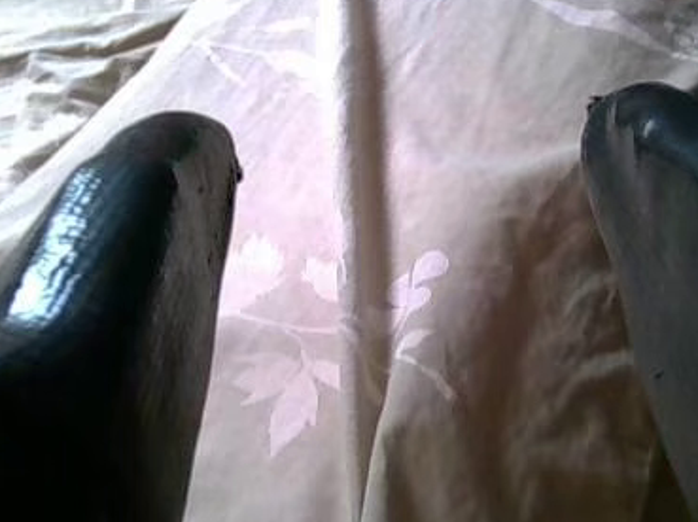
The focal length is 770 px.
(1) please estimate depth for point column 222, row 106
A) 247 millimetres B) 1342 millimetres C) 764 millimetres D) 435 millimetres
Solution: D
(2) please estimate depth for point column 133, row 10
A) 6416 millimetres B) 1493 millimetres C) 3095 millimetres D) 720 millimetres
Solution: D
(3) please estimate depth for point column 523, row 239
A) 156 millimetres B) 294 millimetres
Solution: B
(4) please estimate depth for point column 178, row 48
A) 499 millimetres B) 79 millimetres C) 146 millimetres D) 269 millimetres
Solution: A
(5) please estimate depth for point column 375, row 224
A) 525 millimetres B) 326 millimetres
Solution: B
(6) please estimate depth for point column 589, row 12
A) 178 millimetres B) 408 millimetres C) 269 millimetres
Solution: B
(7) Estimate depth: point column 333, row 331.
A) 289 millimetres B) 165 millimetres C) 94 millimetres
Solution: A
